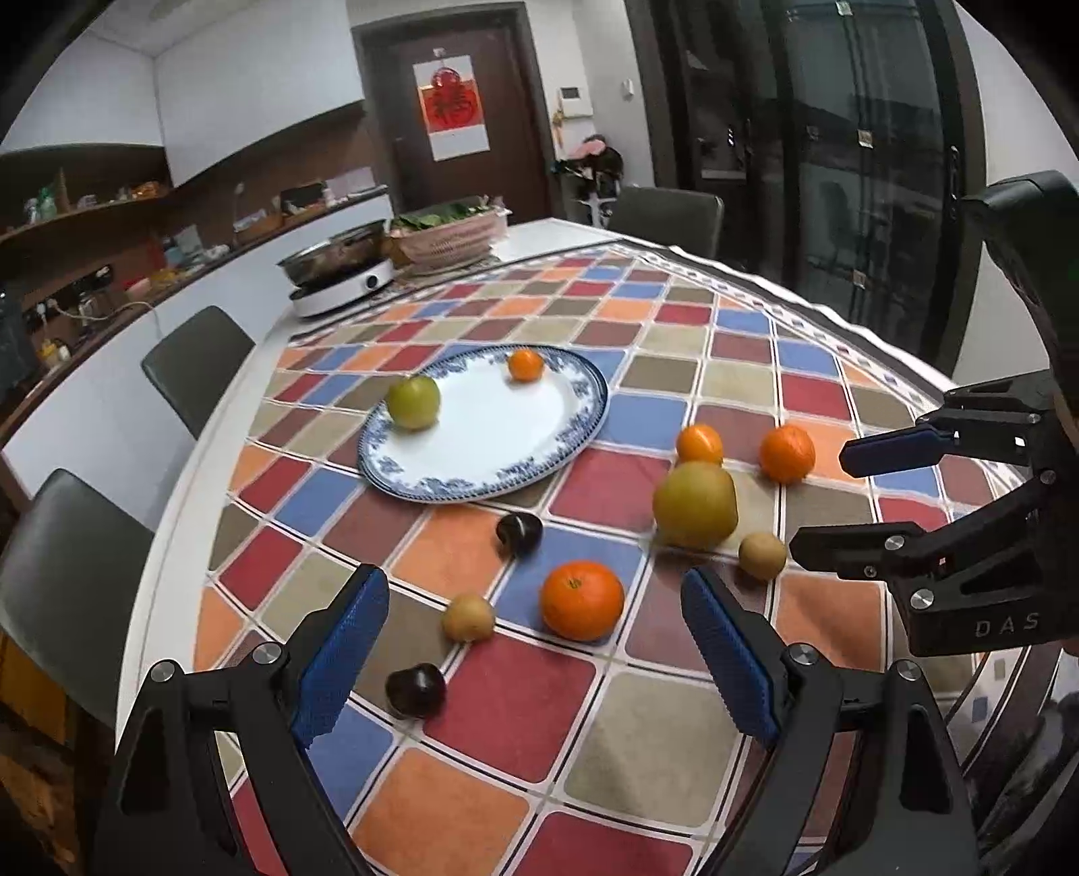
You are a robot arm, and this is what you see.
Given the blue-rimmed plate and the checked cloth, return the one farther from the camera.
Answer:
From the camera's viewpoint, the farther of the blue-rimmed plate and the checked cloth is the blue-rimmed plate.
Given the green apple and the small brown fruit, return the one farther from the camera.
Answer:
From the camera's viewpoint, the farther of the green apple and the small brown fruit is the green apple.
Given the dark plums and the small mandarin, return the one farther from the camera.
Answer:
From the camera's viewpoint, the farther of the dark plums and the small mandarin is the small mandarin.
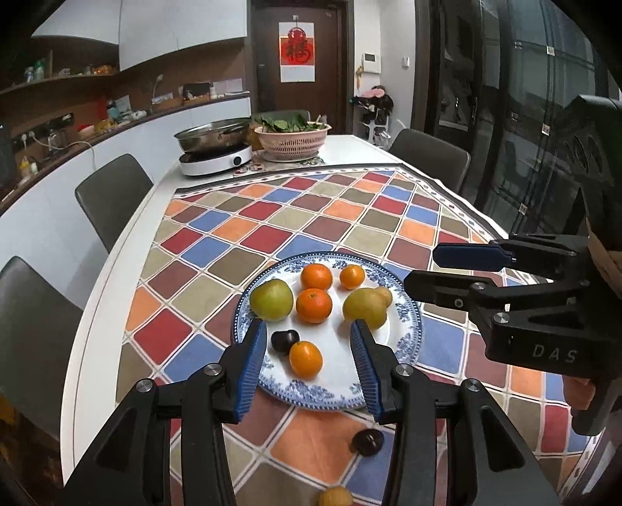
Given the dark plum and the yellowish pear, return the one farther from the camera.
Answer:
From the camera's viewpoint, the farther of the dark plum and the yellowish pear is the yellowish pear.
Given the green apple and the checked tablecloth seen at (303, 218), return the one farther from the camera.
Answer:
From the camera's viewpoint, the farther of the green apple and the checked tablecloth is the checked tablecloth.
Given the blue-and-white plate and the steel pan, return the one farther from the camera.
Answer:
From the camera's viewpoint, the farther of the blue-and-white plate and the steel pan is the steel pan.
